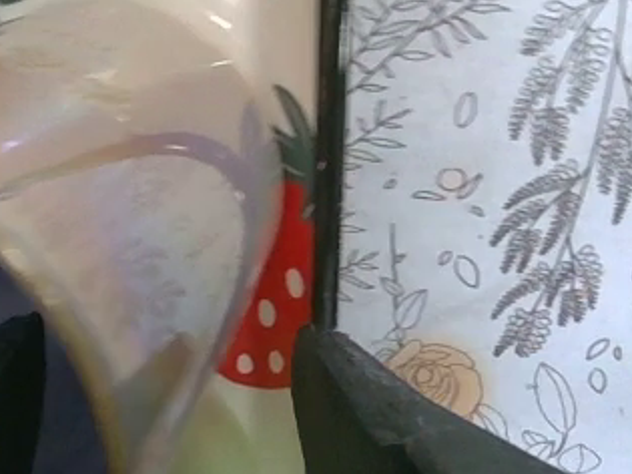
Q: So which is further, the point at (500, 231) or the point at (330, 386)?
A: The point at (500, 231)
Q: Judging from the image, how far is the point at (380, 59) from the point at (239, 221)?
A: Approx. 5.5 cm
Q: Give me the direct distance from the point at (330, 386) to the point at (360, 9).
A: Approx. 10.5 cm
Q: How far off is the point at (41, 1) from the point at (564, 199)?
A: Approx. 13.2 cm
